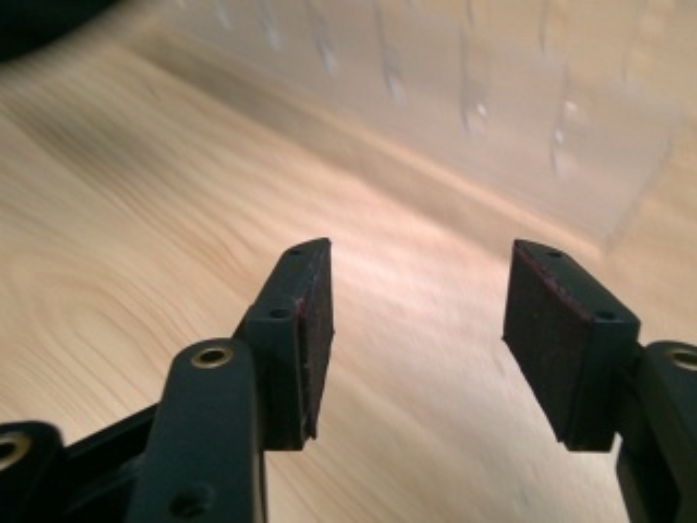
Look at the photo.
what depth is the point at [689, 40] at
Use centimeters. Number only. 24.8
what depth is the point at [201, 365] at
Use centimeters. Number only. 7.1
what depth is the point at [77, 107] at
Use centimeters. Number only. 27.4
